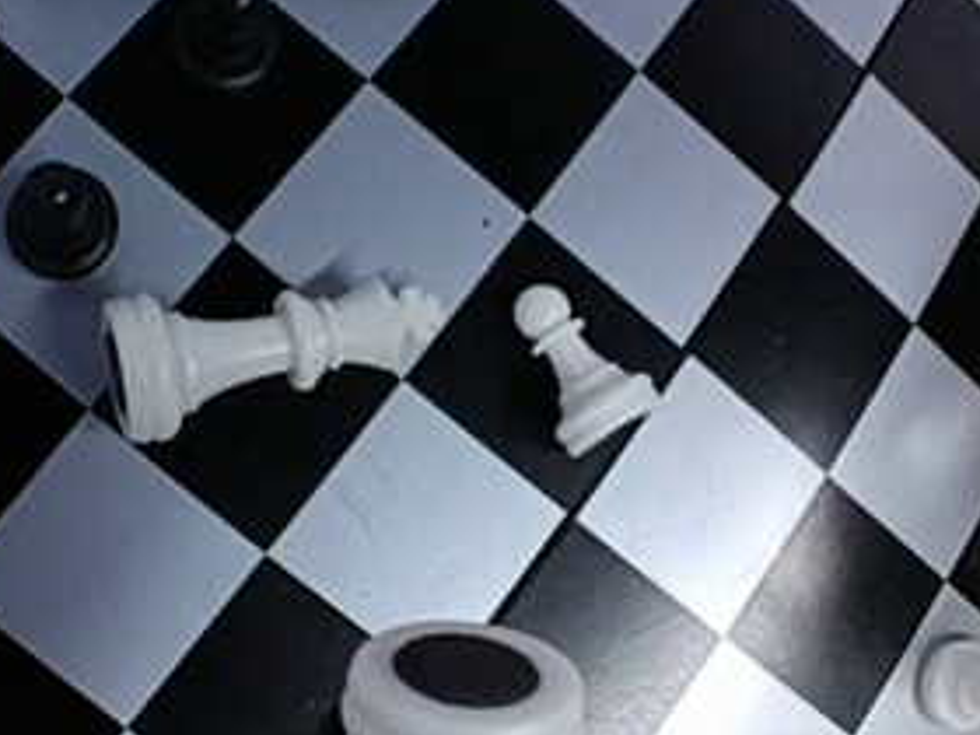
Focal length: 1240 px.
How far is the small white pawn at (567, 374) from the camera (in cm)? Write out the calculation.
Physical size ≈ 2.2 cm
Edge pixels: (516, 323), (622, 430)
Apparent size = √((622 - 516)² + (430 - 323)²) = 151 px
Depth = focal length · physical size / apparent size = 1240 · 2.2 / 151 = 18.1 cm
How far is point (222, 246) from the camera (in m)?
0.174
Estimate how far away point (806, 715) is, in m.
0.181
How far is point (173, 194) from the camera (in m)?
0.174
